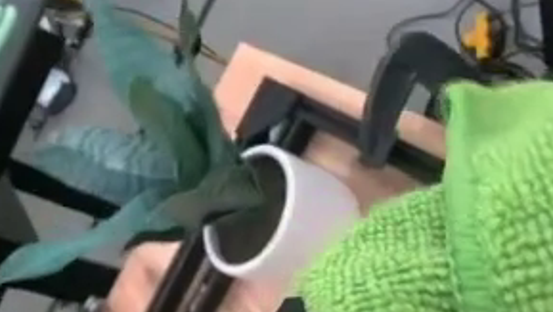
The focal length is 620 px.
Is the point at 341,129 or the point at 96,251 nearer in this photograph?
the point at 96,251

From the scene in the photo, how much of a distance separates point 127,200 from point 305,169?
12.7 cm

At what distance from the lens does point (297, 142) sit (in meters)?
0.54

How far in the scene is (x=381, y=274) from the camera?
0.288 feet

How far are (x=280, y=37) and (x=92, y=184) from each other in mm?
1721

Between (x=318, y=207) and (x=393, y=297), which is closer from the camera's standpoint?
(x=393, y=297)

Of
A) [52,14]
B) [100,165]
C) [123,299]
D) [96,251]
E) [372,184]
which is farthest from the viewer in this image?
[52,14]

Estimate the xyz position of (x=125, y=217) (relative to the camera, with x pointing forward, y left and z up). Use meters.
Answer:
(0.395, 0.097, -0.040)

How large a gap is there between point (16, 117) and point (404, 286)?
2.766 feet

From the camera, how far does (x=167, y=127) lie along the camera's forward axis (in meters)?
0.39

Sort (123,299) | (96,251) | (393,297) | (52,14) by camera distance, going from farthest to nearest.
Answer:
(52,14), (123,299), (96,251), (393,297)

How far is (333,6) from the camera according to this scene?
1.94m

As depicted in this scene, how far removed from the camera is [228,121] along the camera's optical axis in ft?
2.10

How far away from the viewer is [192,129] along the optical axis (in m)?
0.40

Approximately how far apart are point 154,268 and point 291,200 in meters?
0.28

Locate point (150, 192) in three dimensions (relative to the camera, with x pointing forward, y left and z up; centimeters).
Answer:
(40.5, 8.3, -2.5)

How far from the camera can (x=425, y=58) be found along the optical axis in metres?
0.45

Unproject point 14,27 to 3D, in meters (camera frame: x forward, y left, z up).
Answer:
(0.847, 0.352, 0.170)

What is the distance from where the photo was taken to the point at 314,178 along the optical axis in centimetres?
44.6

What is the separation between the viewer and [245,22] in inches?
89.47

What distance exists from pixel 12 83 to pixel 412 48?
0.58m

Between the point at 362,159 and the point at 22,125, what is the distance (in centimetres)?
56.2

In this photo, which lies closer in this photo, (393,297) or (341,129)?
(393,297)
